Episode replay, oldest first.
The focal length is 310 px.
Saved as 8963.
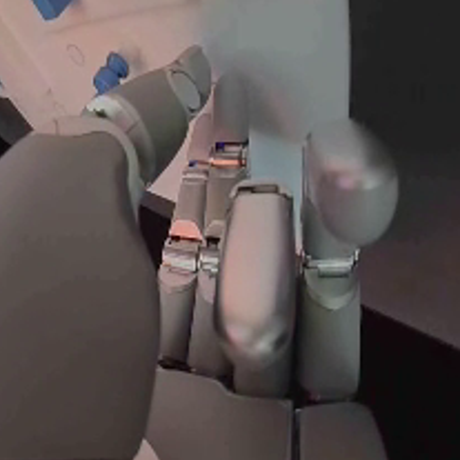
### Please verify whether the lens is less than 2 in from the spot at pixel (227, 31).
no

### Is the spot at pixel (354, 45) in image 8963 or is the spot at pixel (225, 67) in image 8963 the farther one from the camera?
The spot at pixel (225, 67) in image 8963 sits farther back.

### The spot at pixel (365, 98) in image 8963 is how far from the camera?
Roughly 4.3 in from the viewpoint.

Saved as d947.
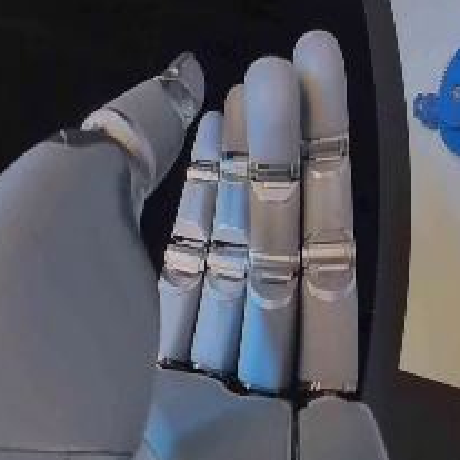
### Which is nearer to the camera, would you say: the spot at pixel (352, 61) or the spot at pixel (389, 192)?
The closer one is the spot at pixel (389, 192).

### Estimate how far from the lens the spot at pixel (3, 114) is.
Around 20.6 in.

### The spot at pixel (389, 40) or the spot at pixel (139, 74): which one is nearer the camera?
The spot at pixel (389, 40) is nearer.

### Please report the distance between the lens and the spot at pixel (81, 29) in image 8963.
Roughly 5.5 in from the viewpoint.

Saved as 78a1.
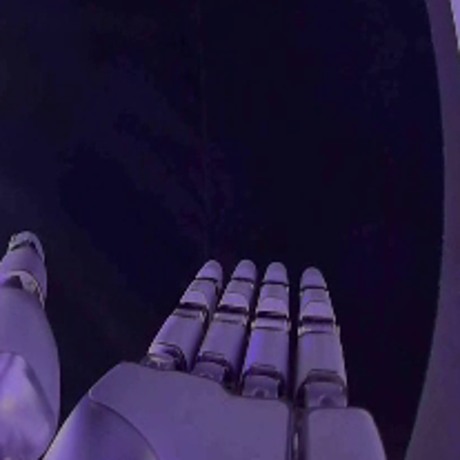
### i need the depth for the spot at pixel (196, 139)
Close to 23.4 in.

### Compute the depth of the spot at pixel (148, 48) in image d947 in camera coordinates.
I'd say 22.6 in.

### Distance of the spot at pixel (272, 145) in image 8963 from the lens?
It's roughly 6.0 in from the lens.

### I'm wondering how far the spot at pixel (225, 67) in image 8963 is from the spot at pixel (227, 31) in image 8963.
About 0.6 in.

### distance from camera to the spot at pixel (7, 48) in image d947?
About 21.5 in from the camera.

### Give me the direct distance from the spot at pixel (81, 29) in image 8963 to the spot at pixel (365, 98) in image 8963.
The distance is about 5.8 in.

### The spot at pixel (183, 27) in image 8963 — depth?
Maybe 4.6 in.

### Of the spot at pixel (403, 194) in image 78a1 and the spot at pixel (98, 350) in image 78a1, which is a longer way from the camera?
I think the spot at pixel (98, 350) in image 78a1.

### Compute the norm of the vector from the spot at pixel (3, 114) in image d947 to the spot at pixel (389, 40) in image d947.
Estimated: 28.7 in.

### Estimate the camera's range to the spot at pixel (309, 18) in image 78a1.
Maybe 20.8 in.

